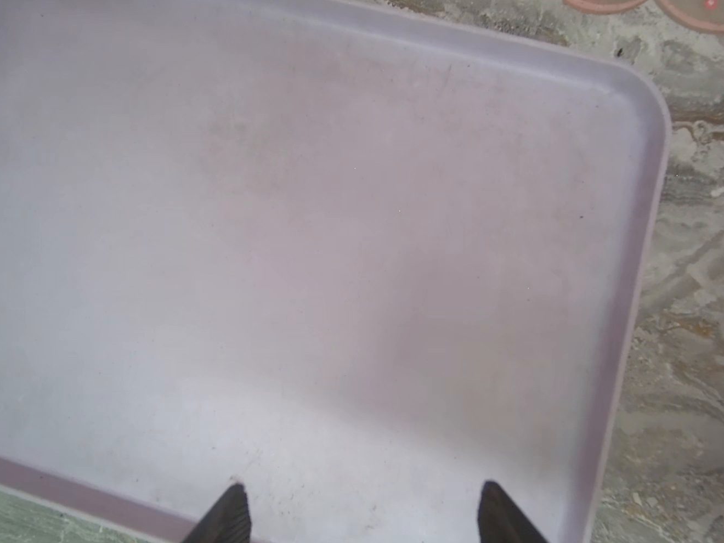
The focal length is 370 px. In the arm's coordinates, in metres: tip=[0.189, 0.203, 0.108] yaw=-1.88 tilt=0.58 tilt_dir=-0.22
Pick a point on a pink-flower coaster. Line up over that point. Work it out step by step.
Pink-flower coaster: at (714, 1)
Where the gripper would land: (370, 425)
Error right in the image ~ 0.181 m
Error up in the image ~ 0.205 m
Image right, in the arm's axes = (cos(yaw), sin(yaw)) = (cos(-1.88), sin(-1.88)) = (-0.304, -0.953)
Image up, in the arm's axes = (-sin(yaw), cos(yaw)) = (0.953, -0.304)
Move = error right * image right + error up * image up = 0.181 * (-0.304, -0.953) + 0.205 * (0.953, -0.304) = (0.140, -0.235) m
New position = tip + move = (0.189, 0.203) + (0.140, -0.235) = (0.329, -0.032) m
Length of the move = sqrt(0.140**2 + (-0.235)**2) = 0.274 m
Lined up before the move (within 0.02 m)? 0.274 >= 0.02, so no
